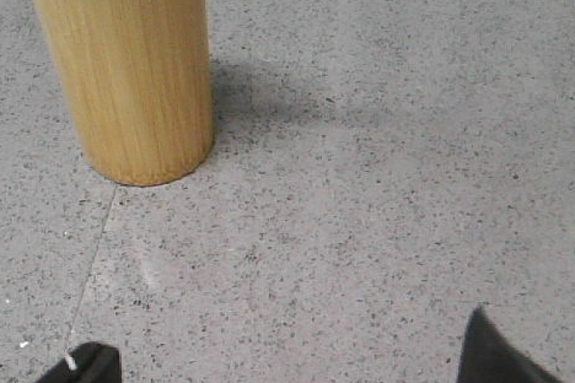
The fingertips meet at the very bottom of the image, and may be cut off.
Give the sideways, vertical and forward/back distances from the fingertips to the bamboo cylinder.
Left by 0.071 m, up by 0.054 m and forward by 0.183 m.
